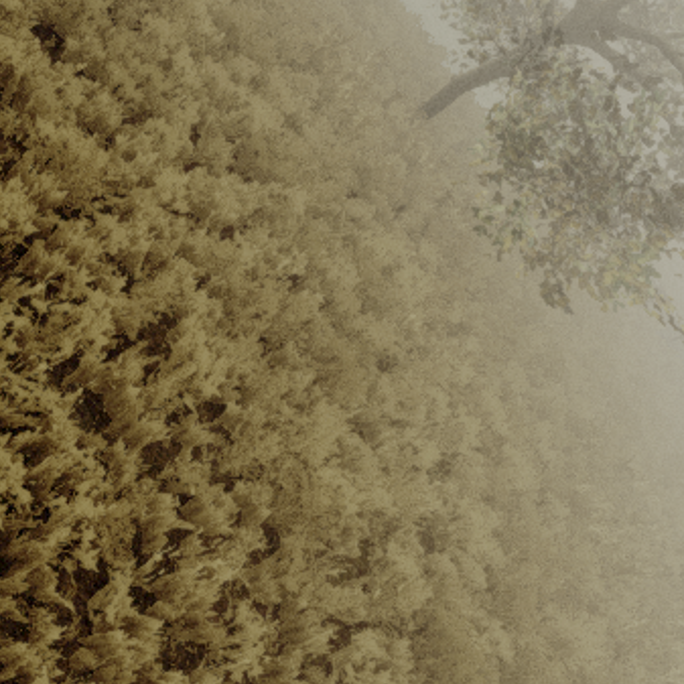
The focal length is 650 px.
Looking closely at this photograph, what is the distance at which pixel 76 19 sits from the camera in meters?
5.89

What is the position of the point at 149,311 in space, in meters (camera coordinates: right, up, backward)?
(-1.61, 0.27, -5.29)

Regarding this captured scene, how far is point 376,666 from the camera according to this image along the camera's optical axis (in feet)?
19.9

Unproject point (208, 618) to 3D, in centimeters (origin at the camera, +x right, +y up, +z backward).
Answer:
(-98, -189, -493)

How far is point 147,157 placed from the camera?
5.91 metres

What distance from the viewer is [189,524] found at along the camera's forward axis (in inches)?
190

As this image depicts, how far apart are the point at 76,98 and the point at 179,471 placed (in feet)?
10.6

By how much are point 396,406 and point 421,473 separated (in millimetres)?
725

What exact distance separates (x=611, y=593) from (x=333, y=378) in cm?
623

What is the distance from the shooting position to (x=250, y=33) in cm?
832

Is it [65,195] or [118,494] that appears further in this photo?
[65,195]

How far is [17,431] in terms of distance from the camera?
13.7 feet

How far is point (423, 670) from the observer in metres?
6.43

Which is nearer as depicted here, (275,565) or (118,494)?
(118,494)

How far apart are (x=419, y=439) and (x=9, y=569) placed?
15.1 ft

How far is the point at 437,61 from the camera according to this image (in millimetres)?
20415

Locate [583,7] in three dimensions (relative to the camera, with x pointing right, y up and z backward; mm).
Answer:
(4623, 6466, -12200)

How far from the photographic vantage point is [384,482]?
6803 mm

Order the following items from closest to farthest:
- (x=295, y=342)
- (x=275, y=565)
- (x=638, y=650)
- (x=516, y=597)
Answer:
(x=275, y=565)
(x=295, y=342)
(x=516, y=597)
(x=638, y=650)

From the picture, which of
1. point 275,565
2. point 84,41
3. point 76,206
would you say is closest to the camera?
point 76,206

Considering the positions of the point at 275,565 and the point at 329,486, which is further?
the point at 329,486

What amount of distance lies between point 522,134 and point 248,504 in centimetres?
680

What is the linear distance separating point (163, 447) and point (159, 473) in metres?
0.21
